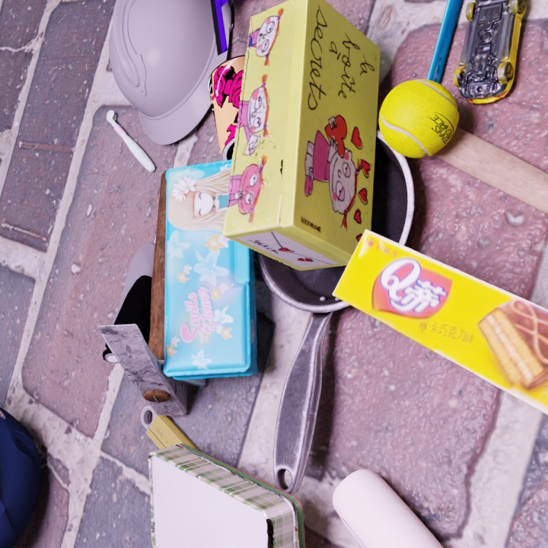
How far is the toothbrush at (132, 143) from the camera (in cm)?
98.3
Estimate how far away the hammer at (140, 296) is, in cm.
78.1
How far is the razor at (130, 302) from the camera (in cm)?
87.3
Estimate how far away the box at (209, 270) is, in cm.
76.3
